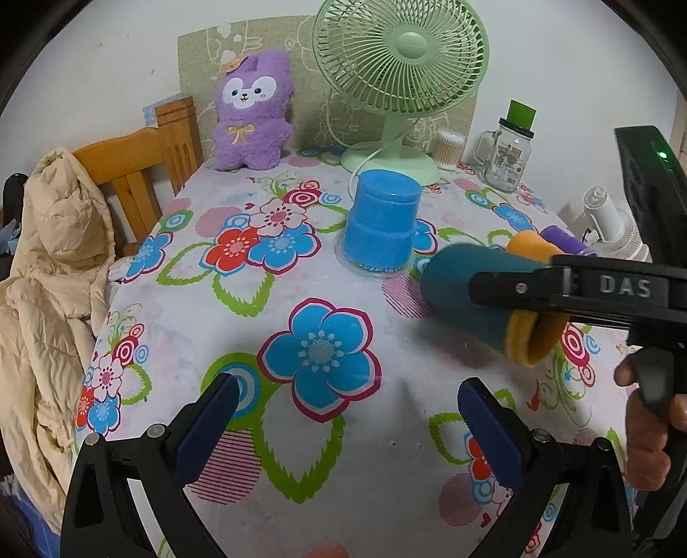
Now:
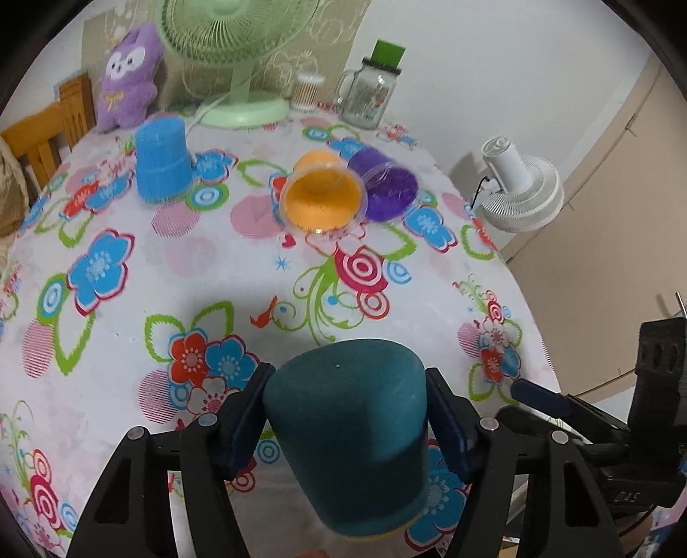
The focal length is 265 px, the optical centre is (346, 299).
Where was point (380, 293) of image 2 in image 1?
[588, 364]
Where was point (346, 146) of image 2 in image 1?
[507, 214]
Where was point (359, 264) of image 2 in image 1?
[571, 340]
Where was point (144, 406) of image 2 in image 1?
[444, 514]
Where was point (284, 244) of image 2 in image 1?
hidden
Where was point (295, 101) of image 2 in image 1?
[438, 159]
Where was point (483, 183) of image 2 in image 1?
[586, 234]
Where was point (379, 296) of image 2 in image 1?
[588, 367]
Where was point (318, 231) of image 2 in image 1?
hidden
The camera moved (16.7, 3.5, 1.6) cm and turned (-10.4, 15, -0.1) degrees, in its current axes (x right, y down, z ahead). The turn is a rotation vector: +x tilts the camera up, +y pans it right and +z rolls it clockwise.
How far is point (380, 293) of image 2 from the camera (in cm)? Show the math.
Match in image 1: (588, 364)
Lens distortion: too large to triangulate
Estimated depth ≈ 23.7 cm
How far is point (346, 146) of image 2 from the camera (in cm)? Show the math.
Match in image 1: (507, 214)
Lens distortion: too large to triangulate
Estimated depth ≈ 36.6 cm
